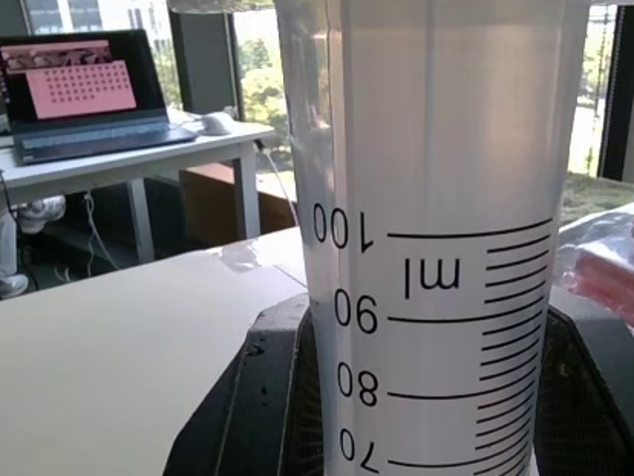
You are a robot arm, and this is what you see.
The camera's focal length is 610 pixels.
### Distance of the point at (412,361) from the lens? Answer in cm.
7.3

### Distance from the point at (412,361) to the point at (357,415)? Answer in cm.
1.3

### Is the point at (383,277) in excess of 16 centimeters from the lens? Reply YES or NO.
NO

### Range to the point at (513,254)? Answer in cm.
6.9

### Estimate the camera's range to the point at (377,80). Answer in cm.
6.6

